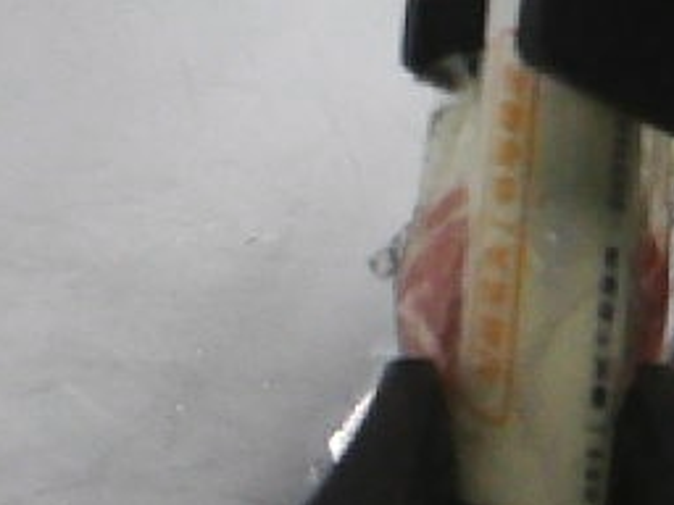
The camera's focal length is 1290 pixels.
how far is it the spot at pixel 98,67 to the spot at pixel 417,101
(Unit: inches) 3.0 inches
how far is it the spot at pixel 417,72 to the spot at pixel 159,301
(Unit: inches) 5.5 inches
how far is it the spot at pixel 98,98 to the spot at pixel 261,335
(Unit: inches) 2.3 inches
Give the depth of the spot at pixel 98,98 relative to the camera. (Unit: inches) 10.7 inches
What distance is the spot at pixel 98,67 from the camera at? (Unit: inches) 10.8 inches
